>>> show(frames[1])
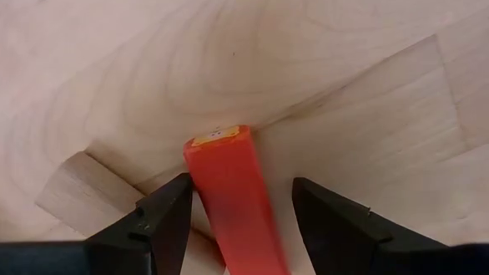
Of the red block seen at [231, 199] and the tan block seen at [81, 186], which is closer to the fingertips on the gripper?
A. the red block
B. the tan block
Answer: A
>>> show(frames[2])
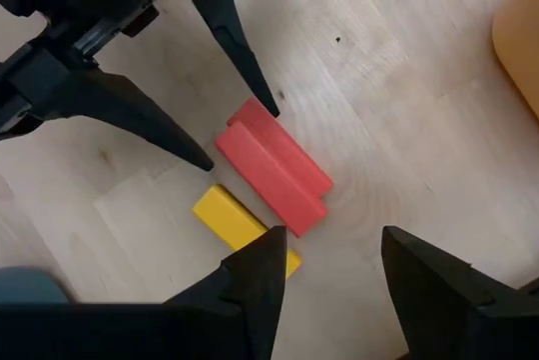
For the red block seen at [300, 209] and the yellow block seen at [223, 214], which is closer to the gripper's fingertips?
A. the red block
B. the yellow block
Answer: A
